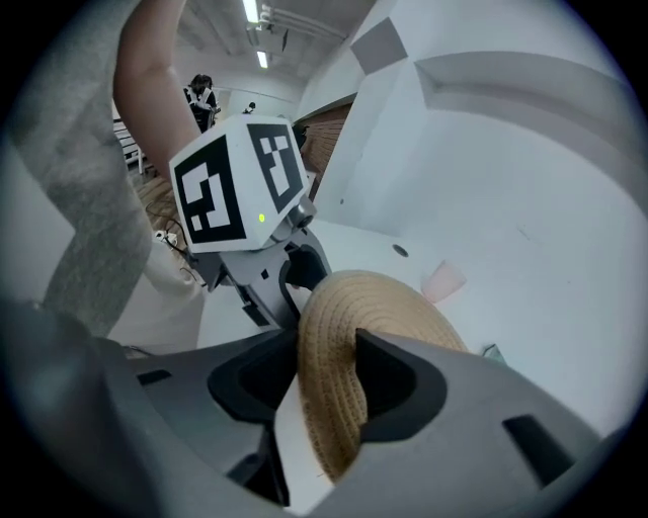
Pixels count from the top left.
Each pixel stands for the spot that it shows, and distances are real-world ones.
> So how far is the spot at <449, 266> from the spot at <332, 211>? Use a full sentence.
The actual distance between the spot at <449, 266> and the spot at <332, 211> is close to 60.9 centimeters.
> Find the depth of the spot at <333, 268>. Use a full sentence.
Looking through the camera, the spot at <333, 268> is about 31.9 centimeters away.
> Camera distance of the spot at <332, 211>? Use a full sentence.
The range from the camera to the spot at <332, 211> is 79.8 centimeters.
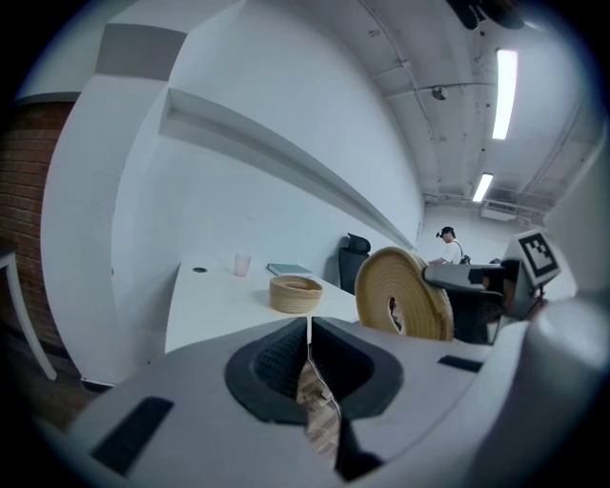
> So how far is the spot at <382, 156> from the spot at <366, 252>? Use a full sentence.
The actual distance between the spot at <382, 156> and the spot at <366, 252> is close to 116.0 centimeters.
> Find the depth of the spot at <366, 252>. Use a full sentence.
Looking through the camera, the spot at <366, 252> is about 145.4 centimeters away.
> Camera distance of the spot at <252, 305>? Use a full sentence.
The range from the camera to the spot at <252, 305> is 44.7 centimeters.
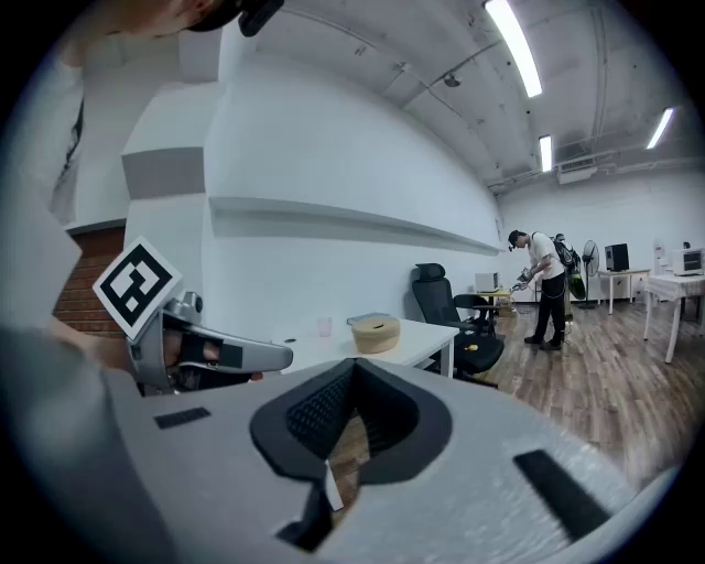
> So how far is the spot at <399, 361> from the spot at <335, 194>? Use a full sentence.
The actual distance between the spot at <399, 361> and the spot at <335, 194> is close to 94.8 centimeters.
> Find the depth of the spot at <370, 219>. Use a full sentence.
Looking through the camera, the spot at <370, 219> is about 122.4 centimeters away.
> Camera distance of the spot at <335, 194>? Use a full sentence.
The range from the camera to the spot at <335, 194> is 95.5 centimeters.
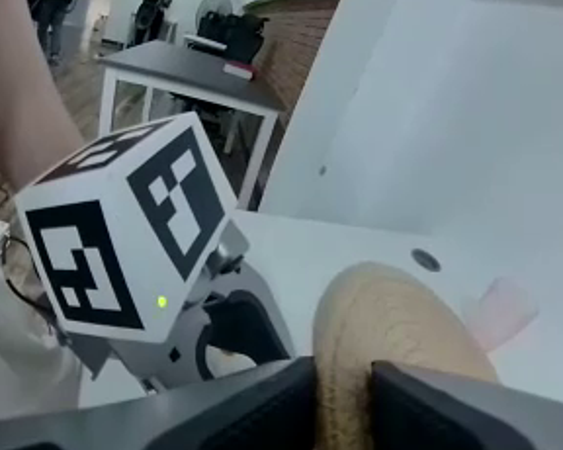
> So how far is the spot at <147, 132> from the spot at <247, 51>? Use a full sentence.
The actual distance between the spot at <147, 132> and the spot at <247, 51> is close to 245.5 centimeters.
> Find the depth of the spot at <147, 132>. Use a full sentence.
Looking through the camera, the spot at <147, 132> is about 12.5 centimeters away.
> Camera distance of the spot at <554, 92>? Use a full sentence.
The range from the camera to the spot at <554, 92> is 36.6 centimeters.
